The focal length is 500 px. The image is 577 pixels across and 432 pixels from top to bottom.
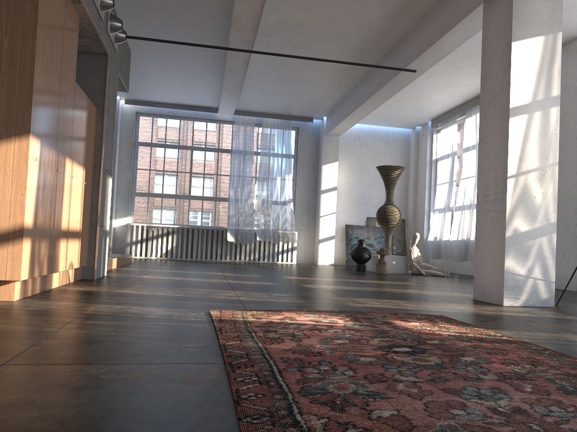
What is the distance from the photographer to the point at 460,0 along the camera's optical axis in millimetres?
6432

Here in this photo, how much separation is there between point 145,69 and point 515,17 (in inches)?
298

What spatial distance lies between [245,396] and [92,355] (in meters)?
0.89

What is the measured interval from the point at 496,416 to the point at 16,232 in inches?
140

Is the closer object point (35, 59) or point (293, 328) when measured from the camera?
point (293, 328)

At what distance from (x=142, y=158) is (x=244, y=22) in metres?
7.05

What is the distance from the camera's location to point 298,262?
13642 millimetres

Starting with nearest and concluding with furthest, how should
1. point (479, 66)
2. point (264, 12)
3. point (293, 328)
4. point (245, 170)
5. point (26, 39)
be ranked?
1. point (293, 328)
2. point (26, 39)
3. point (264, 12)
4. point (479, 66)
5. point (245, 170)

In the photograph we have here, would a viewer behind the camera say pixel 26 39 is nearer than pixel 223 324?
No

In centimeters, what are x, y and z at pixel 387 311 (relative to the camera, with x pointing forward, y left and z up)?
(412, -65, -70)

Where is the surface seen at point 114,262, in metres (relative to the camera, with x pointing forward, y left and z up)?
(8.05, 3.16, -0.57)

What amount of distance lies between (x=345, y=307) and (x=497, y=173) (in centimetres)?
229

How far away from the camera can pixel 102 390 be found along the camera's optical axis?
1.70 metres

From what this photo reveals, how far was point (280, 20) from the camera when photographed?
7704 mm

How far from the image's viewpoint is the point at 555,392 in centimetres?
190

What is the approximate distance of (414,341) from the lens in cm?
280

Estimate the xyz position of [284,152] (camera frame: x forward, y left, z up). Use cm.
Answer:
(1343, 67, 200)

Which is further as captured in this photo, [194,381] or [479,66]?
[479,66]

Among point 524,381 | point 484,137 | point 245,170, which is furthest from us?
point 245,170

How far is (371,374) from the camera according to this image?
6.65 feet

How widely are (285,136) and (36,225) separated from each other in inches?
385

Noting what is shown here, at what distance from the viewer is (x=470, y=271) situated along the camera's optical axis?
11.3 metres

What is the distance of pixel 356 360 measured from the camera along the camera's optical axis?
225 cm
